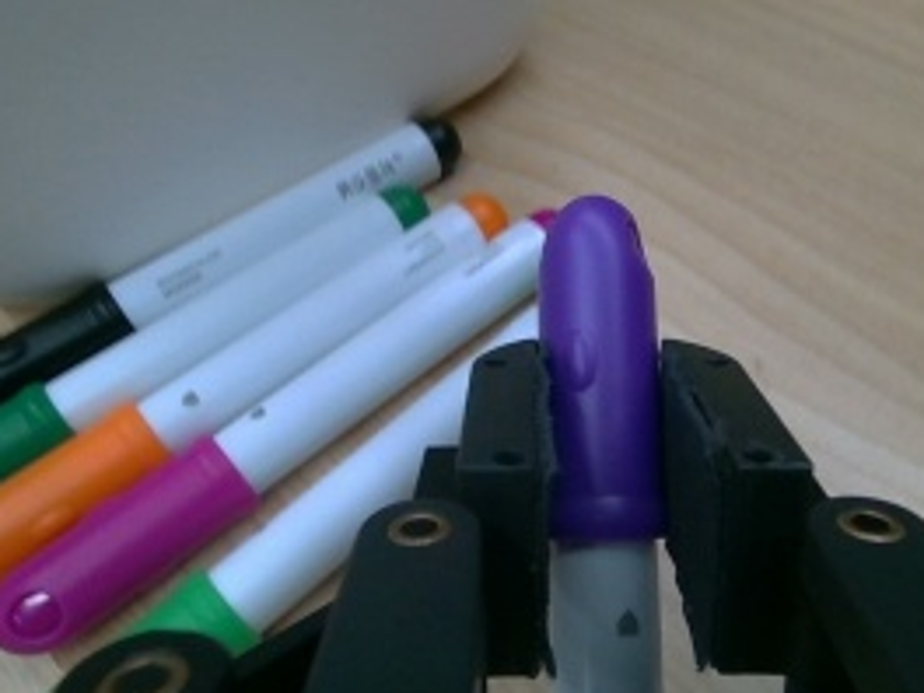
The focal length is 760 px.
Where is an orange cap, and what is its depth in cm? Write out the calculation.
Position in the image: (26, 512)
Opposite edges: (8, 481), (50, 537)
Apparent size = √((50 - 8)² + (537 - 481)²) = 70 px
Physical size ≈ 1.3 cm
Depth = focal length · physical size / apparent size = 760 · 1.3 / 70 = 14.1 cm
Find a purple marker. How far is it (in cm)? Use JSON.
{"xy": [596, 306], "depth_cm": 9.8}
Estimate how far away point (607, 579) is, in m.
0.085
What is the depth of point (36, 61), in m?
0.127
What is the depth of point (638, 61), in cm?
22.2
